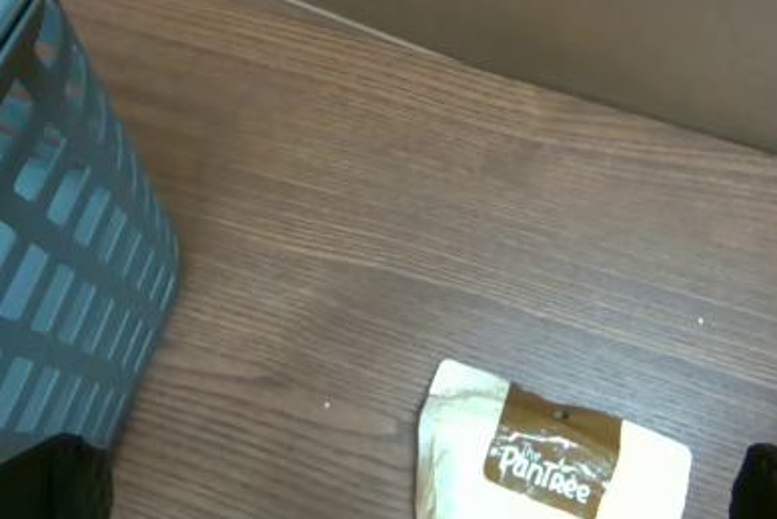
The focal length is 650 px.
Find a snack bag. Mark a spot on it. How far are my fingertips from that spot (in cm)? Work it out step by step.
Where the fingertips would meet: at (408, 474), depth ≈ 9.5 cm
Snack bag: at (553, 483), depth ≈ 35.6 cm
Ahead = object depth - fingertip depth = 35.6 - 9.5 = 26.1 cm
Right of the fingertips ≈ 7.7 cm
Down from the fingertips ≈ 9.8 cm
Straight-line distance = √(ahead² + right² + down²) = √(26.1² + 7.7² + 9.8²) = 28.9 cm
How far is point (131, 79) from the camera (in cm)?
47.0
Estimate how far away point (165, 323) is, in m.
0.405
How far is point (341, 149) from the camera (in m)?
0.452
